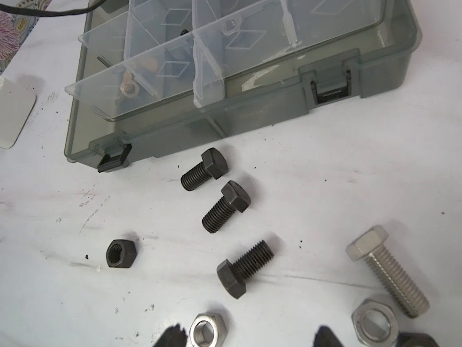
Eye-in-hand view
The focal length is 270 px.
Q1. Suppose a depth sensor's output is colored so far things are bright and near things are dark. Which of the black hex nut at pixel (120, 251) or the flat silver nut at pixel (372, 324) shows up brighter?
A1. the black hex nut

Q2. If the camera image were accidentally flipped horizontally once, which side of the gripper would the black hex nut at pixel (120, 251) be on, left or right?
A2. right

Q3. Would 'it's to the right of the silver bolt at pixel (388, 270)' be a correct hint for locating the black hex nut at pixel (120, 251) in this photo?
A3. no

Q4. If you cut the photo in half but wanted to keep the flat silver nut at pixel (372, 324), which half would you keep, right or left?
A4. right

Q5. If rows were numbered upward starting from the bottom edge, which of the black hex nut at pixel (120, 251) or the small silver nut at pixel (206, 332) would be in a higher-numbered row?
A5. the black hex nut

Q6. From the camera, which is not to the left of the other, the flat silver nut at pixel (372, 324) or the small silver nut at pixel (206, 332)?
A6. the flat silver nut

